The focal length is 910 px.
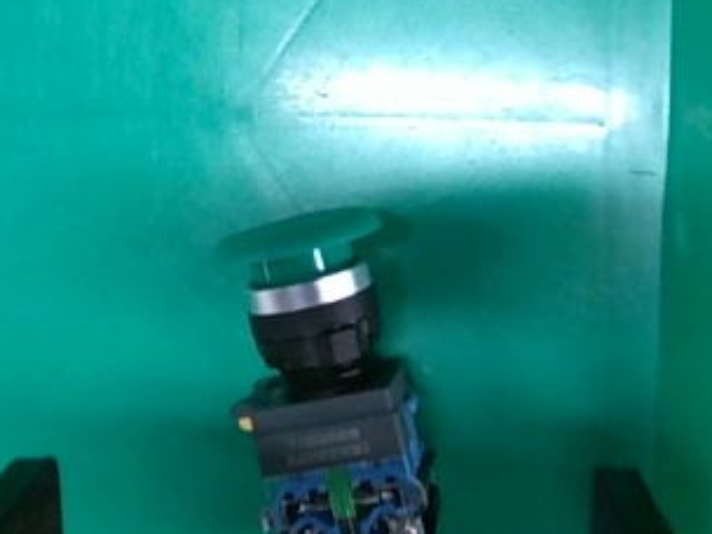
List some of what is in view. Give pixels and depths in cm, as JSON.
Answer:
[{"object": "green-capped button", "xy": [324, 401], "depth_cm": 20.1}]

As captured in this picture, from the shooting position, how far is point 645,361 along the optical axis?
0.217 meters

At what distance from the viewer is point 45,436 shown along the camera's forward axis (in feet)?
0.803

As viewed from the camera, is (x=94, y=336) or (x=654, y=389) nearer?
(x=654, y=389)

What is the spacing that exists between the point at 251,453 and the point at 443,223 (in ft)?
0.248

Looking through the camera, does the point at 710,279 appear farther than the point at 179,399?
No

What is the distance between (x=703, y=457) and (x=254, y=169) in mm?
125

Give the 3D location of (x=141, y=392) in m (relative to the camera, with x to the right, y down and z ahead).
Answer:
(-0.055, 0.031, 0.240)

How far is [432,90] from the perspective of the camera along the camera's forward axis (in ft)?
0.719

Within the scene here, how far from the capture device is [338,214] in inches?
8.86

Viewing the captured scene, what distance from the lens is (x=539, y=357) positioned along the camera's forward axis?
0.222 metres

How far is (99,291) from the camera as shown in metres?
0.239

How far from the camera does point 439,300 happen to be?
22.5 cm

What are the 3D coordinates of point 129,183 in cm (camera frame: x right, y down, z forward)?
(-5.8, -2.2, 23.4)

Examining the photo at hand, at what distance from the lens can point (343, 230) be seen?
216 mm

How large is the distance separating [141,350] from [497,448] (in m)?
0.093

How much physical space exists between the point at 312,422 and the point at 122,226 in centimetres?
7.5
